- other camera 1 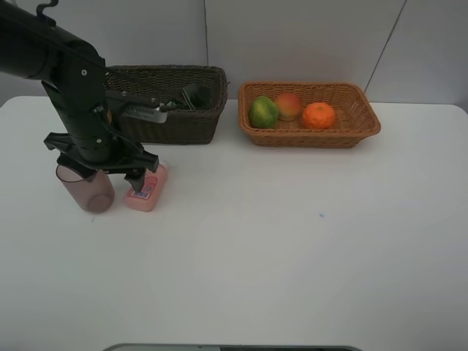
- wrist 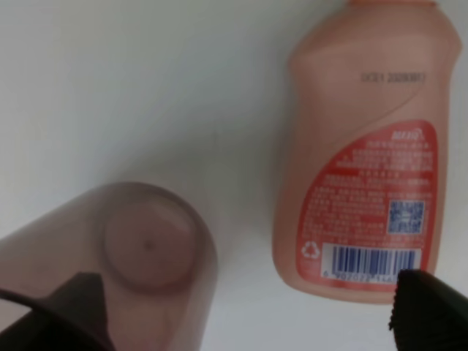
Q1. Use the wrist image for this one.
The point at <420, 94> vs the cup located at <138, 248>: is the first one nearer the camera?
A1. yes

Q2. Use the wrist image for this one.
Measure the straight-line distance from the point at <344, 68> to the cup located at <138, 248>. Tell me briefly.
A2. Looks like 0.109 meters.

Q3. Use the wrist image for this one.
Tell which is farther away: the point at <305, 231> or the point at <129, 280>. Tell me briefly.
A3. I think the point at <129, 280>.

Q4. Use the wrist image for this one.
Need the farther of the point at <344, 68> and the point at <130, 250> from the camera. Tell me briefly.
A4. I think the point at <130, 250>.

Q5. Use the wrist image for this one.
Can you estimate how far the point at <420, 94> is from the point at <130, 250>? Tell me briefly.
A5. Just about 0.124 meters.

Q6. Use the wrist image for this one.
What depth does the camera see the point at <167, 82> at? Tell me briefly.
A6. The point at <167, 82> sits about 0.166 meters away.

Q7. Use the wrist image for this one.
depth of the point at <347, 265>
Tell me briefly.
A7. Approximately 0.141 meters.

